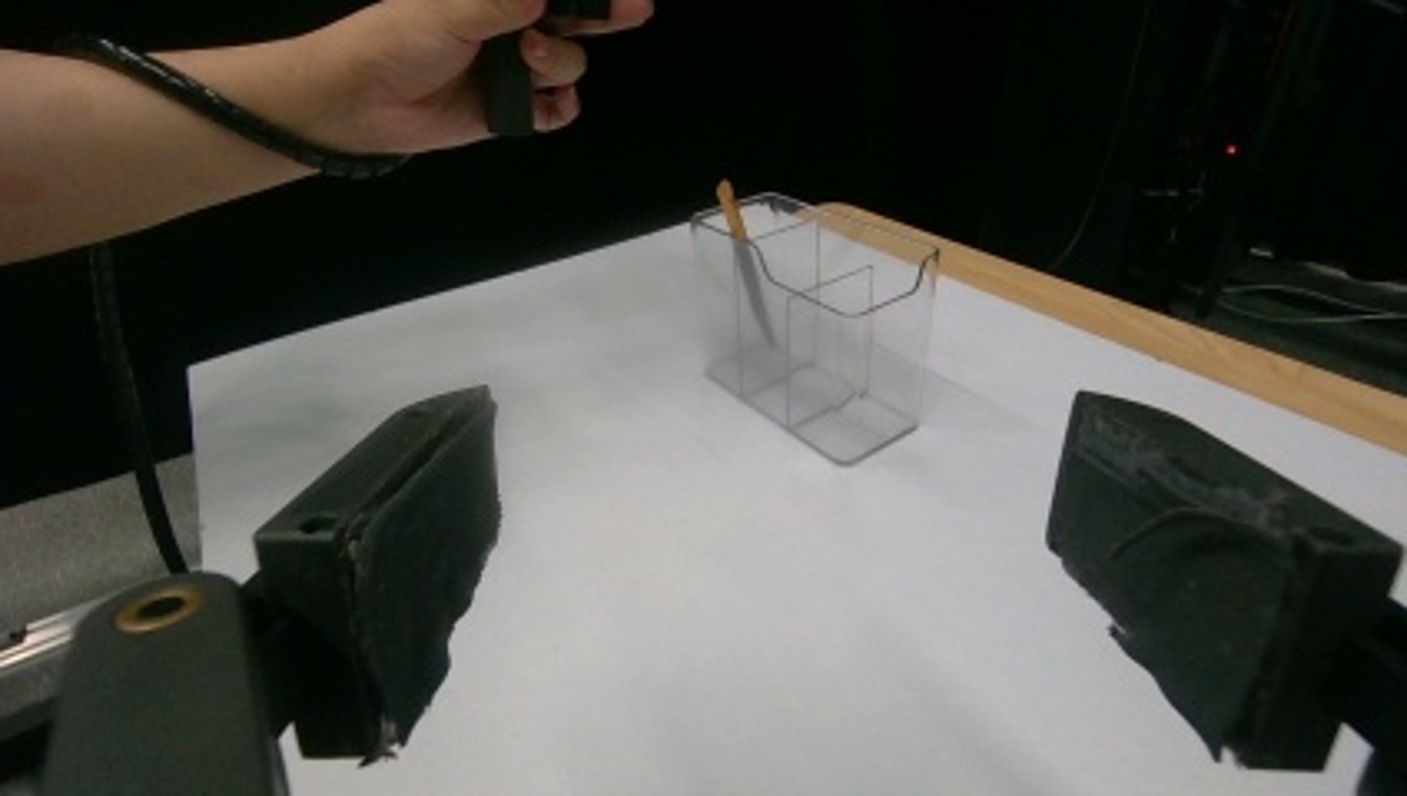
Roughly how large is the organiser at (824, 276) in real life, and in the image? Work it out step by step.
Actual span ≈ 12.4 cm
Edges: (793, 434), (818, 210)
Apparent span = √((818 - 793)² + (434 - 210)²) = 225 px
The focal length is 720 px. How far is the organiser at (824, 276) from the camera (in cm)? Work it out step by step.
Depth = focal length · actual span / apparent span = 720 · 12.4 / 225 = 39.7 cm
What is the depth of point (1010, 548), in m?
0.312
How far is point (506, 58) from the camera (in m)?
0.348
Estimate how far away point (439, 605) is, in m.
0.081
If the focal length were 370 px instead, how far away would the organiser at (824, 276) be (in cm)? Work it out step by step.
Depth = focal length · actual span / apparent span = 370 · 12.4 / 225 = 20.4 cm
